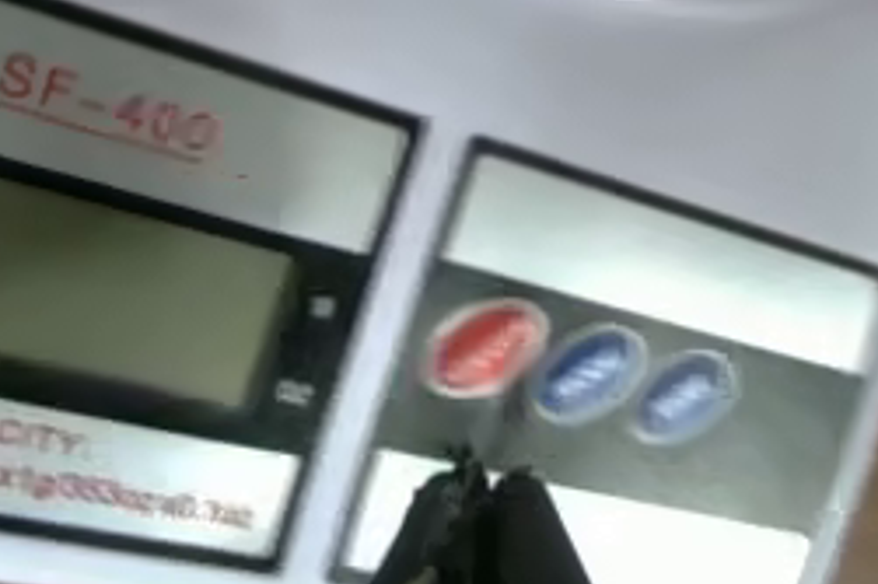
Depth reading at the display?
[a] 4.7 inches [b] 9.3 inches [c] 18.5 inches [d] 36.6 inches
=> a
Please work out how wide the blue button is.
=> 0.6 inches
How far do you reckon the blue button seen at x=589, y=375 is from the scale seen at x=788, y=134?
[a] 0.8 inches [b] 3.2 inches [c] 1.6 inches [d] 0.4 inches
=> c
